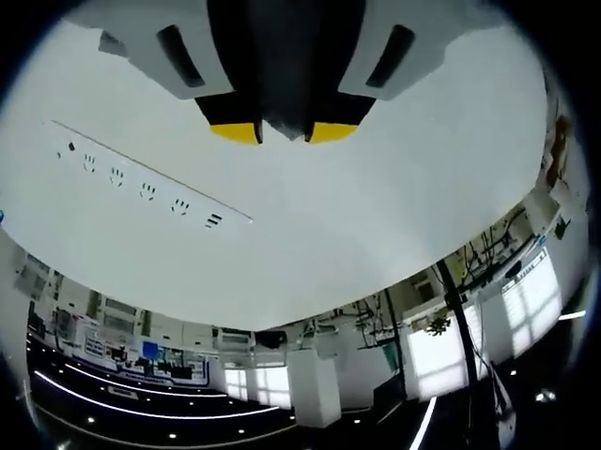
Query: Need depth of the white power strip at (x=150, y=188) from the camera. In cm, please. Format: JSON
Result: {"value_cm": 17.2}
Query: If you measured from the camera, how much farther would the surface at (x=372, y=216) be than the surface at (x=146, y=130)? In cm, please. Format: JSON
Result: {"value_cm": 12.4}
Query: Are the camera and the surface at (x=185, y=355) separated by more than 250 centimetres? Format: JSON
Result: {"value": true}
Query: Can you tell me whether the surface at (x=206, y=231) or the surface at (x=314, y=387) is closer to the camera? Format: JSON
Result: {"value": "surface at (x=206, y=231)"}
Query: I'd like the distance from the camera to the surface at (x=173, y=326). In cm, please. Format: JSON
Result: {"value_cm": 180.9}
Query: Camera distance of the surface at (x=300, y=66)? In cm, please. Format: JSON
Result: {"value_cm": 9.8}
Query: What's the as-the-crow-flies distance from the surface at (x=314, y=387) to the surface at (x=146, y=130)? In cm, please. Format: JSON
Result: {"value_cm": 449.4}
